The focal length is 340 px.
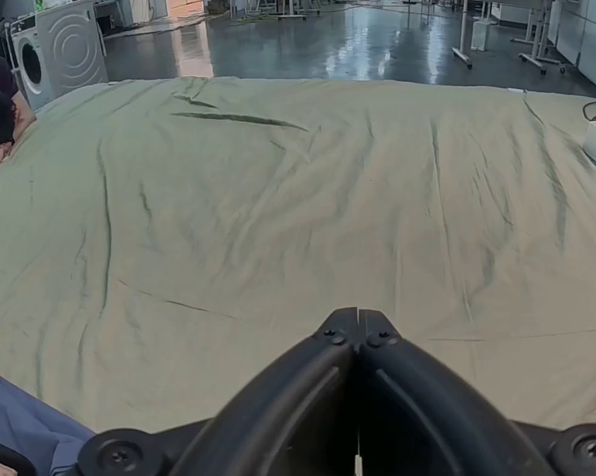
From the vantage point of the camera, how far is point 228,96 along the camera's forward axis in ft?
2.810

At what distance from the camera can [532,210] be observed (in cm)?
42.1

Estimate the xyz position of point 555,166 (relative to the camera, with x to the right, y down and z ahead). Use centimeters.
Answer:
(45.5, -11.0, 49.0)

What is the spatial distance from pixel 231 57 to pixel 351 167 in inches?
130.93

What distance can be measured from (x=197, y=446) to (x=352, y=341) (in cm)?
4.8

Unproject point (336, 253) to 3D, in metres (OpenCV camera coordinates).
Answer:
(0.045, 0.019, 0.414)

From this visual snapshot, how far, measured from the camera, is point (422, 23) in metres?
4.061

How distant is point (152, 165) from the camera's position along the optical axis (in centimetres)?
61.1

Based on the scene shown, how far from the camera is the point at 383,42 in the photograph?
3.299m

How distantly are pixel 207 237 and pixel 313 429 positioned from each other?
0.401 metres

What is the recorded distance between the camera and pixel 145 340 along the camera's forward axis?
34.5cm

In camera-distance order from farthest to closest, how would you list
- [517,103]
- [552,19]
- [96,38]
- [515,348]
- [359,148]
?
[552,19] → [96,38] → [517,103] → [359,148] → [515,348]

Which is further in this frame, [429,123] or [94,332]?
[429,123]

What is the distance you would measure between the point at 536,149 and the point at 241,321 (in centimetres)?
59.2

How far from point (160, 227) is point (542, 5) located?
3579mm

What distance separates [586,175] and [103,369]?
0.760 m

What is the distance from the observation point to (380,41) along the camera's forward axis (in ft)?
11.005

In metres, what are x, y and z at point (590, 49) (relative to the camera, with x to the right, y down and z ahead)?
(2.621, -1.602, 1.995)

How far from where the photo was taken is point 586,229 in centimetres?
37.5

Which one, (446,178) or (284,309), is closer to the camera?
(284,309)

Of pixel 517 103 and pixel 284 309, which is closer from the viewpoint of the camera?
pixel 284 309

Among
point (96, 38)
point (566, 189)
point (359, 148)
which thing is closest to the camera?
point (566, 189)

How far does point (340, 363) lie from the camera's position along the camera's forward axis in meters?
0.085
